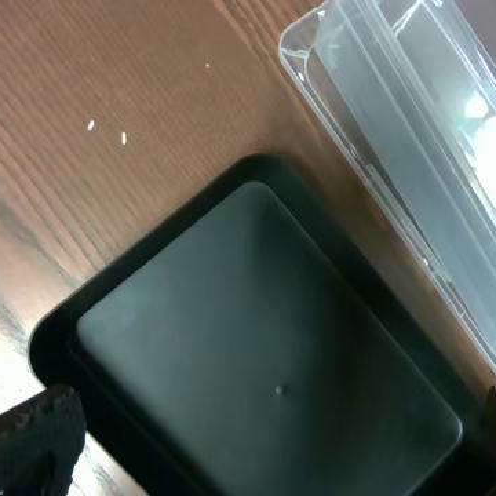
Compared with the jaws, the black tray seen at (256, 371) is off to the left.
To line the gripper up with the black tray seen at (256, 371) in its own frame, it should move 2 centimetres left and 13 centimetres down.
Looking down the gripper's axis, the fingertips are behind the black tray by 16 centimetres.
